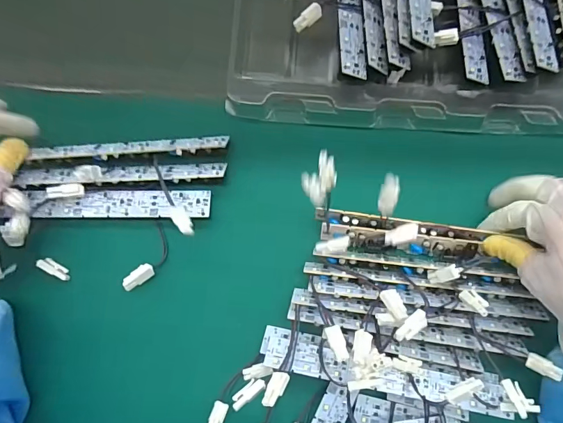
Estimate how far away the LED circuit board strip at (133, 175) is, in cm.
33.9
